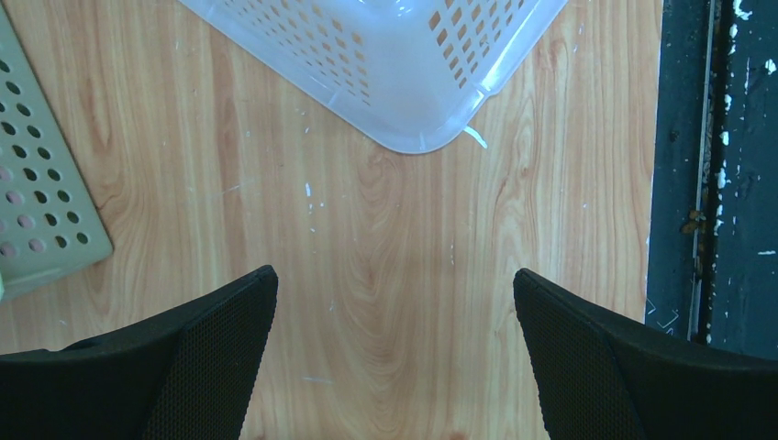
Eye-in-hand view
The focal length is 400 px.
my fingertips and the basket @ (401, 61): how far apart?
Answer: 9 cm.
